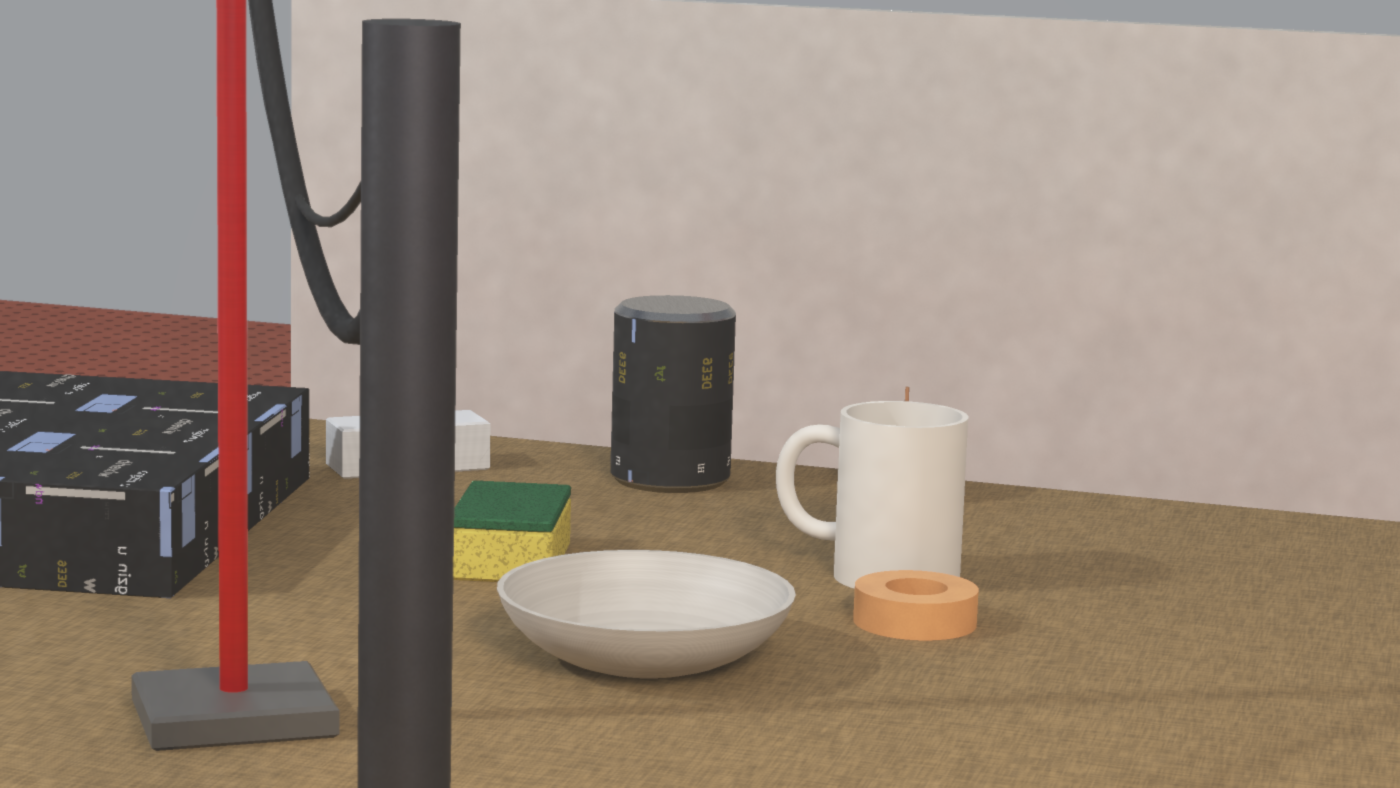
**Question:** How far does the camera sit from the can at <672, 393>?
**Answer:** approximately 1.63 metres

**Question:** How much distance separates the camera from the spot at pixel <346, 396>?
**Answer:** approximately 2.19 metres

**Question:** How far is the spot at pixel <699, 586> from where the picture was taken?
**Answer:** approximately 1.37 metres

